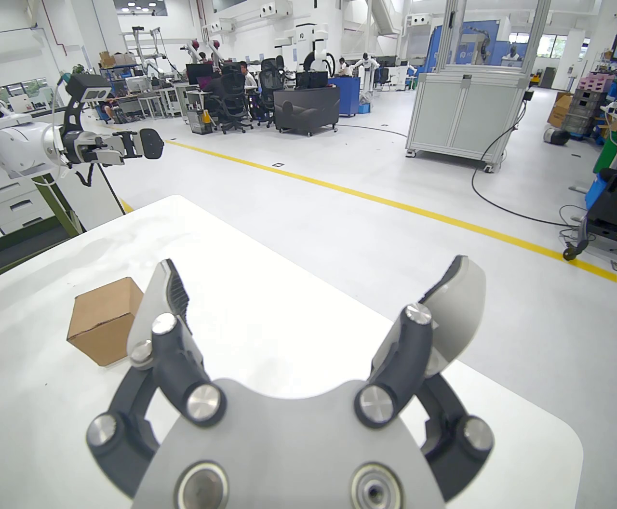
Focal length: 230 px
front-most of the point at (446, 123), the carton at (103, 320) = the carton at (103, 320)
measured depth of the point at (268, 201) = 6 feet
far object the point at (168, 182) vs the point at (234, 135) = the point at (234, 135)
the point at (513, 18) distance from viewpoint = 10 feet
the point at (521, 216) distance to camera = 6 feet
